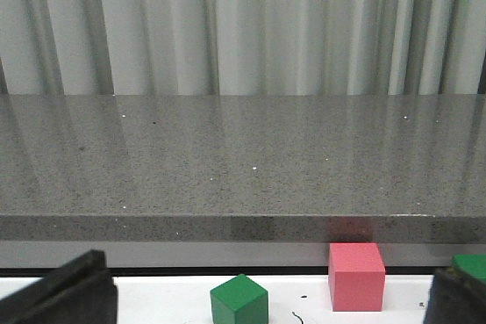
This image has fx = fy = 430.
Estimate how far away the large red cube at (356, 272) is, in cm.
51.2
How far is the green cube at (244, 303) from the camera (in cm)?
50.8
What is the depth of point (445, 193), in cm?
59.6
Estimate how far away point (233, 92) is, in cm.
109.7
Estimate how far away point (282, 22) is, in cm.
103.8
